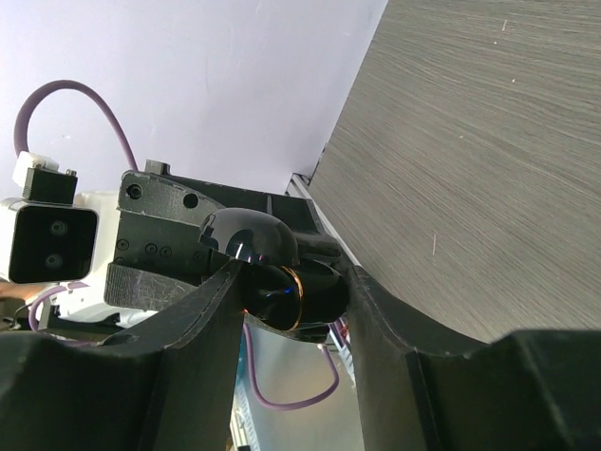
quick q: point 522,265 under 76 centimetres from the cam?
Answer: yes
Say how far point 178,280 is from point 296,223.
Answer: 6.7 centimetres
Which lies at the greater depth: point 85,21 or point 296,223?
Answer: point 85,21
How far is point 208,354 located from point 486,84?
Answer: 41.3 centimetres
How far away from the viewer does point 208,354 sit?
Answer: 9.1 centimetres
What's the camera's distance to point 178,280?
Answer: 18.6 centimetres
I want to know how far point 188,256 is from the camera.
Answer: 20.7 centimetres
Tell me the distance from the viewpoint to point 486,84.
Answer: 39.0 centimetres
